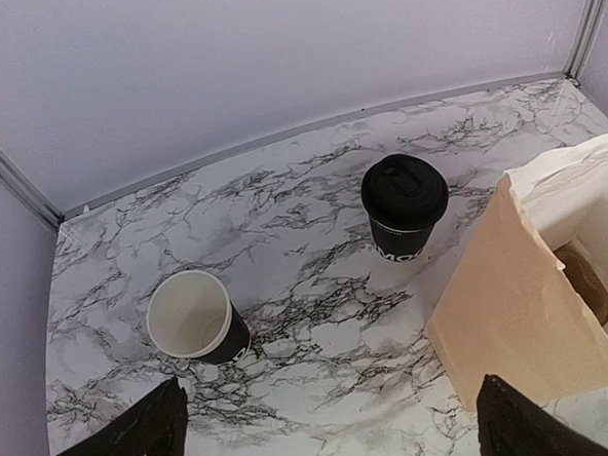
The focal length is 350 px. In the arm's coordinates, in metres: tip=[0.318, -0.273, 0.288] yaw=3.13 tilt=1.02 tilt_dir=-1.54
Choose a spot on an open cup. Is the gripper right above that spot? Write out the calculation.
Open cup: at (195, 319)
Going straight down, the gripper lands at: (353, 420)
Error right in the picture ≈ -0.153 m
Error up in the picture ≈ 0.091 m
Picture right, in the arm's axes = (cos(yaw), sin(yaw)) = (cos(3.13), sin(3.13)) = (-1.000, 0.012)
Picture up, in the arm's axes = (-sin(yaw), cos(yaw)) = (-0.012, -1.000)
Move = error right × picture right + error up × picture up = -0.153 × (-1.000, 0.012) + 0.091 × (-0.012, -1.000) = (0.152, -0.093) m
Goal = tip + move = (0.318, -0.273) + (0.152, -0.093) = (0.470, -0.366) m
Distance to move = √(0.152² + (-0.093)²) = 0.178 m
Lined up (within 0.02 m)? 0.178 ≥ 0.02, so no
